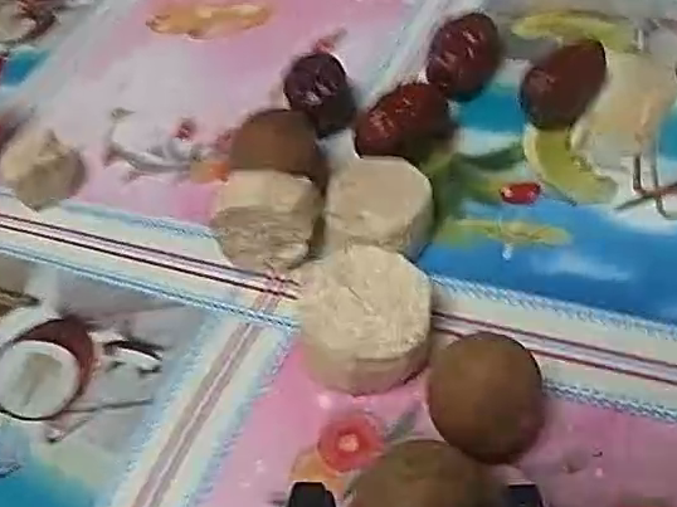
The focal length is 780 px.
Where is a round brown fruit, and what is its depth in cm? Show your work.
Location: (483, 394)
Edge pixels: (427, 398), (544, 398)
Size in the image = 544 - 427 = 117 px
Physical size ≈ 2.1 cm
Distance from the camera = focal length * physical size / size in the image = 780 * 2.1 / 117 = 14.0 cm
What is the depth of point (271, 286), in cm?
17.9
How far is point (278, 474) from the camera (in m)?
0.148
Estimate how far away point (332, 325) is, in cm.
15.0
